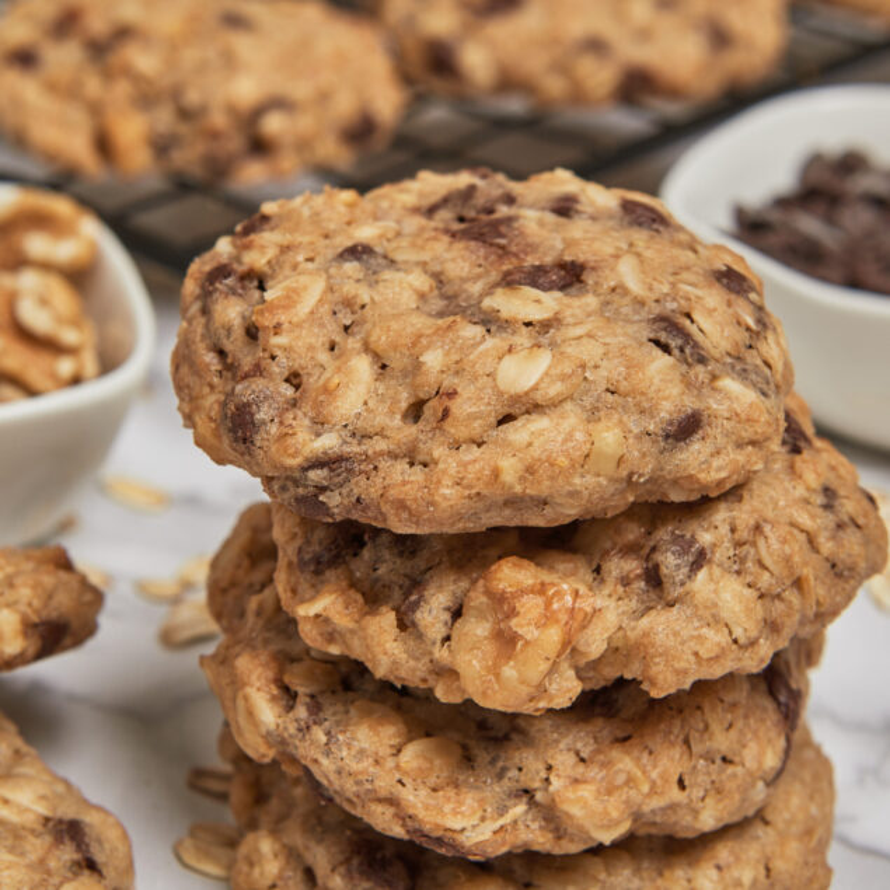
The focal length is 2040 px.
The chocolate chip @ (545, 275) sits 230 mm from the camera.
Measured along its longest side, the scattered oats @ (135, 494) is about 11 mm.
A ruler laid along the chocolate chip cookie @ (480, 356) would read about 67 mm.
